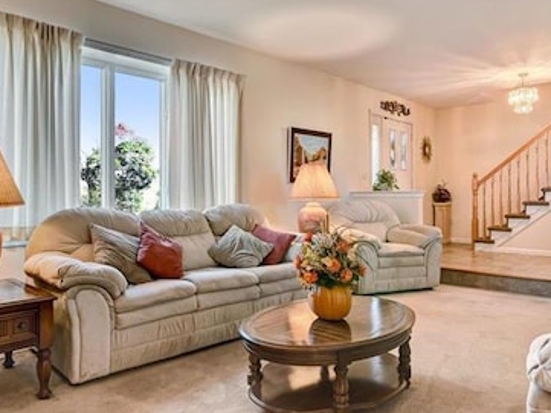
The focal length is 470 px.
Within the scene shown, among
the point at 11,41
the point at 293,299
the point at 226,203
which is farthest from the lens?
the point at 226,203

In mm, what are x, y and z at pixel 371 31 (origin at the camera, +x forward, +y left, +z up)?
(4634, -941, 1737)

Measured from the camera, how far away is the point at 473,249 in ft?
24.4

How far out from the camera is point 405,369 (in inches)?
107

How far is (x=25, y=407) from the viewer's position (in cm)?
243

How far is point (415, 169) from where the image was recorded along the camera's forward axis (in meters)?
8.33

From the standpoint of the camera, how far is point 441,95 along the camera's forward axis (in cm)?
765

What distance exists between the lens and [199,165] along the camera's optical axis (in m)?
4.58

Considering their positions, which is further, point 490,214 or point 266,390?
point 490,214

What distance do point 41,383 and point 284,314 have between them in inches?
55.0

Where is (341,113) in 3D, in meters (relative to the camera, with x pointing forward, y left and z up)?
(6.55, -0.90, 1.30)

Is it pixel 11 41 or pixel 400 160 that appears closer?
pixel 11 41

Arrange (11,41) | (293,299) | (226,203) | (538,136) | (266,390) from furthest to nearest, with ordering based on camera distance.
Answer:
1. (538,136)
2. (226,203)
3. (293,299)
4. (11,41)
5. (266,390)

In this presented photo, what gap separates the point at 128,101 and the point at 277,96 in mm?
1956

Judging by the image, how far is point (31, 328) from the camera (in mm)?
2514

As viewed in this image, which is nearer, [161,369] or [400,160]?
[161,369]

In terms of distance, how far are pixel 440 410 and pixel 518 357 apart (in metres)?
1.11

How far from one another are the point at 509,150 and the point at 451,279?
339 cm

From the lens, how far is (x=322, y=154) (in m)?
6.17

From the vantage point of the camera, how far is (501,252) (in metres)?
7.24

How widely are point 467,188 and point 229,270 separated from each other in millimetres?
6163

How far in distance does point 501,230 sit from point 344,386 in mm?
5964

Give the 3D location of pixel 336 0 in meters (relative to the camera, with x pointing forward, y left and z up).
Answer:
(3.89, -0.50, 1.72)
